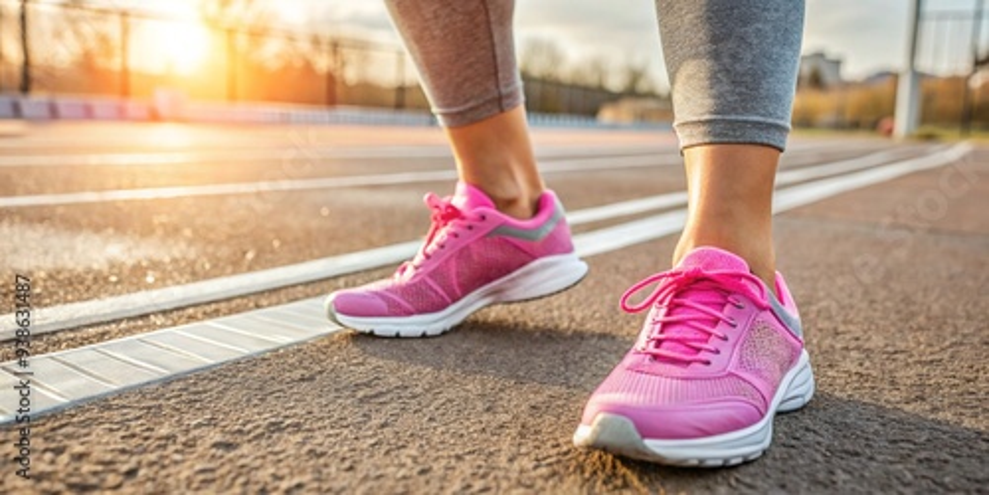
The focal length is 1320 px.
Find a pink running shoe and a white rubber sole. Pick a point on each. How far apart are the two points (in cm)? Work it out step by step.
Pink running shoe: pixel (465, 268), depth ≈ 120.3 cm
White rubber sole: pixel (477, 299), depth ≈ 121.6 cm
Difference in the image plane ≈ 3.1 cm
Depth difference = 121.6 - 120.3 = 1.3 cm
Total distance = sqrt(difference in the image plane^2 + depth difference^2) = sqrt(3.1^2 + 1.3^2) = 3.4 cm
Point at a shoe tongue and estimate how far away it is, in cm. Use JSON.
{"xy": [699, 297], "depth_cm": 99.0}
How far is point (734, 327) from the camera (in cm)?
97.8
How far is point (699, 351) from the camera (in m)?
0.961
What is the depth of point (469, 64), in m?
1.237
